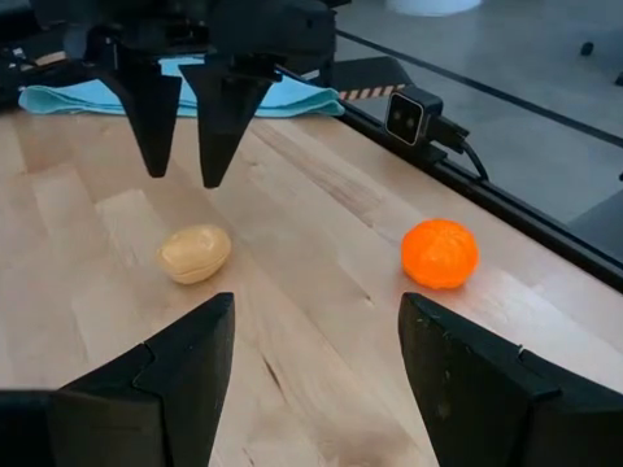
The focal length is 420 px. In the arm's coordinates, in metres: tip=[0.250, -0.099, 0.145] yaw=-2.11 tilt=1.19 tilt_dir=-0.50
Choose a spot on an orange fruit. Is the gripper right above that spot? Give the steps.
Orange fruit: pixel (439, 251)
Going straight down, the gripper lands: below the image
Offset right in the image ≈ 0.086 m
Offset up in the image ≈ 0.139 m
Image right, in the arm's axes = (cos(yaw), sin(yaw)) = (cos(-2.11), sin(-2.11)) = (-0.513, -0.858)
Image up, in the arm's axes = (-sin(yaw), cos(yaw)) = (0.858, -0.513)
Move = offset right × image right + offset up × image up = 0.086 × (-0.513, -0.858) + 0.139 × (0.858, -0.513) = (0.075, -0.145) m
Goal = tip + move = (0.250, -0.099) + (0.075, -0.145) = (0.325, -0.244) m
Distance to move = √(0.075² + (-0.145)²) = 0.163 m
Lined up (within 0.02 m)? 0.163 ≥ 0.02, so no
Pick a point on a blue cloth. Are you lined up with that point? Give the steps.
Blue cloth: pixel (295, 97)
Going straight down, the gripper lands: below the image
Offset right in the image ≈ -0.007 m
Offset up in the image ≈ 0.420 m
Image right, in the arm's axes = (cos(yaw), sin(yaw)) = (cos(-2.11), sin(-2.11)) = (-0.513, -0.858)
Image up, in the arm's axes = (-sin(yaw), cos(yaw)) = (0.858, -0.513)
Move = offset right × image right + offset up × image up = -0.007 × (-0.513, -0.858) + 0.420 × (0.858, -0.513) = (0.364, -0.209) m
Goal = tip + move = (0.250, -0.099) + (0.364, -0.209) = (0.614, -0.308) m
Distance to move = √(0.364² + (-0.209)²) = 0.420 m
Lined up (within 0.02 m)? 0.420 ≥ 0.02, so no
